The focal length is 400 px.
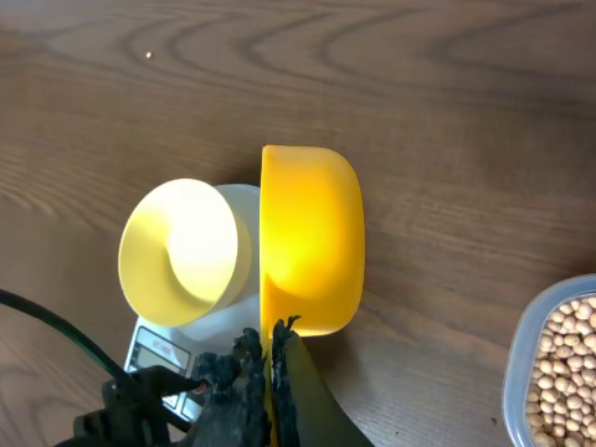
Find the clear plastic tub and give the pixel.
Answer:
[517,373]

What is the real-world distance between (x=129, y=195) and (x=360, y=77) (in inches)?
11.09

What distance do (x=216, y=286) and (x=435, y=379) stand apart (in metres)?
0.181

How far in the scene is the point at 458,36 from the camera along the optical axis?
0.355 m

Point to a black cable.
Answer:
(1, 297)

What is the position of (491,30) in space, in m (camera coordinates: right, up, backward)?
(0.157, 0.159, -0.346)

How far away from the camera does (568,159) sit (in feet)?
1.008

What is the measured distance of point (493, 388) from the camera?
0.292 meters

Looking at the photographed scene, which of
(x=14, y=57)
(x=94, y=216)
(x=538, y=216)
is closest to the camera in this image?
(x=538, y=216)

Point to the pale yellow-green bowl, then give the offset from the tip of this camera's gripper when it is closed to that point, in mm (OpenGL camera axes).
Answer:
(183, 255), offset (-93, 6, -257)

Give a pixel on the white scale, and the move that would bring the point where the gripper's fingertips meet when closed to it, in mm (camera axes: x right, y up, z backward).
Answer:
[160,352], offset (-119, -87, -273)

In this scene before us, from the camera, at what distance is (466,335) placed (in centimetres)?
30.4

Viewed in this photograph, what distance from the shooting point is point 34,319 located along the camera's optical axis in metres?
0.464

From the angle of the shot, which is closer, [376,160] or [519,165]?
[519,165]

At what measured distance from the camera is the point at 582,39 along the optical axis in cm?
32.1

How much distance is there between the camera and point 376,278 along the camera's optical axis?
33.4 centimetres

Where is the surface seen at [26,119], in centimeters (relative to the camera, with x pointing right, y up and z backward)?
(-40.5, 15.5, -55.8)

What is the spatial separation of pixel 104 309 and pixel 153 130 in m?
0.212

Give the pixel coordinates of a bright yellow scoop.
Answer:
[312,242]

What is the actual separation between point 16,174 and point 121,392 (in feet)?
1.397

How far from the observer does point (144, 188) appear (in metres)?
0.445

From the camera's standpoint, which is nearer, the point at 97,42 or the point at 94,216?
the point at 94,216
